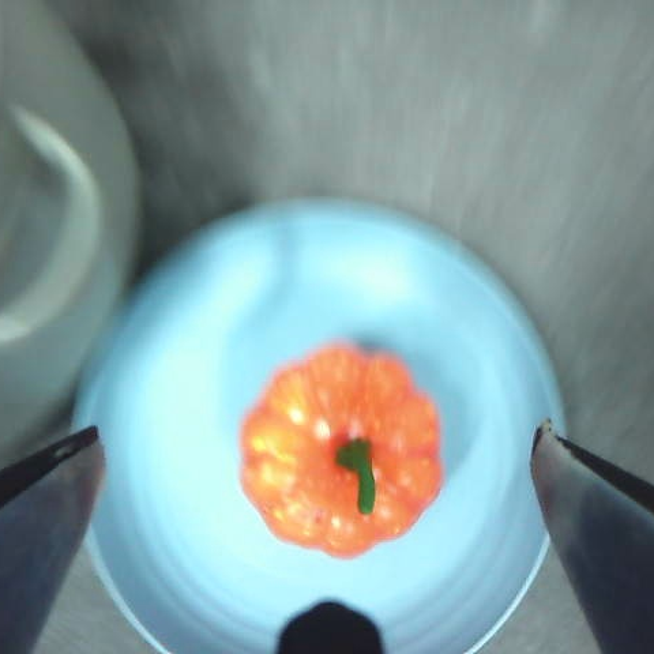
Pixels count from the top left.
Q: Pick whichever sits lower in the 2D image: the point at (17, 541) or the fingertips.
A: In the 2D image, the point at (17, 541) appears lower than the fingertips.
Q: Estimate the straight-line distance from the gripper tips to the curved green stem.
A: About 8.4 cm.
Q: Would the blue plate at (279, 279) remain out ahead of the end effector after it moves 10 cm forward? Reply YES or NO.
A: YES
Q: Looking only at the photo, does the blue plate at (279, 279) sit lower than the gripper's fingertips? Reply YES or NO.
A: NO.
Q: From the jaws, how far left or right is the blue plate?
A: 1.9 cm left, roughly.
